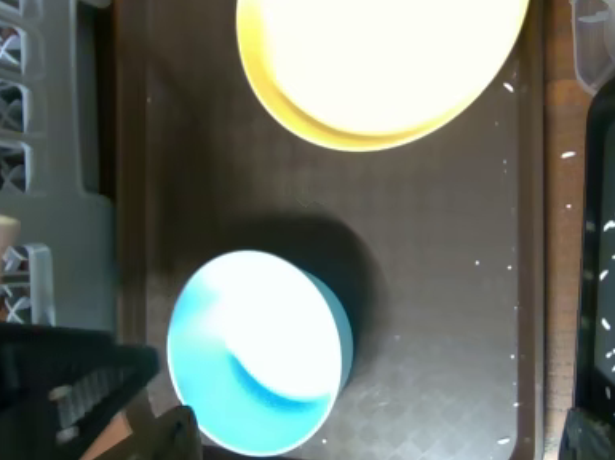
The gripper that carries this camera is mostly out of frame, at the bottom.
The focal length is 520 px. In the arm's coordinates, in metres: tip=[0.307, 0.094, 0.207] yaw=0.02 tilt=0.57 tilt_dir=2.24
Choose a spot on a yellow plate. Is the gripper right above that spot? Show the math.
Yellow plate: pixel (369, 59)
Spot straight below the gripper: (510, 330)
Error right in the picture: about -0.085 m
Error up in the picture: about 0.165 m
Picture right, in the arm's axes = (cos(yaw), sin(yaw)) = (cos(0.02), sin(0.02)) = (1.000, 0.020)
Picture up, in the arm's axes = (-sin(yaw), cos(yaw)) = (-0.020, 1.000)
Move = error right * picture right + error up * picture up = -0.085 * (1.000, 0.020) + 0.165 * (-0.020, 1.000) = (-0.088, 0.163) m
New position = tip + move = (0.307, 0.094) + (-0.088, 0.163) = (0.219, 0.257) m
Length of the move = sqrt((-0.088)^2 + 0.163^2) = 0.185 m
Lined up (within 0.02 m)? 0.185 >= 0.02, so no
